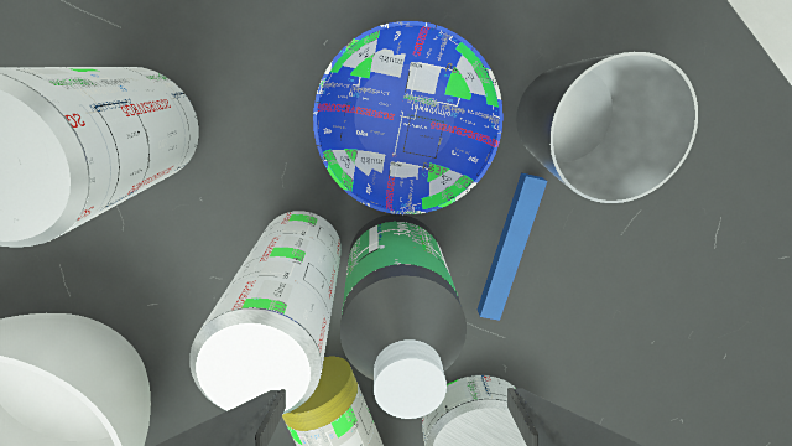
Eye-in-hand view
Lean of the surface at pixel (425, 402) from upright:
90°
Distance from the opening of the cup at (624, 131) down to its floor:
6.9 centimeters
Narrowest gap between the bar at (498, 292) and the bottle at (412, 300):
3.7 centimeters
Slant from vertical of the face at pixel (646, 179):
3°
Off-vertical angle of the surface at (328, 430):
76°
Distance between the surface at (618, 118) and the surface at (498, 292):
13.6 centimeters
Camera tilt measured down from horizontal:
71°
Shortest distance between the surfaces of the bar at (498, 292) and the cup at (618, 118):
1.0 centimeters
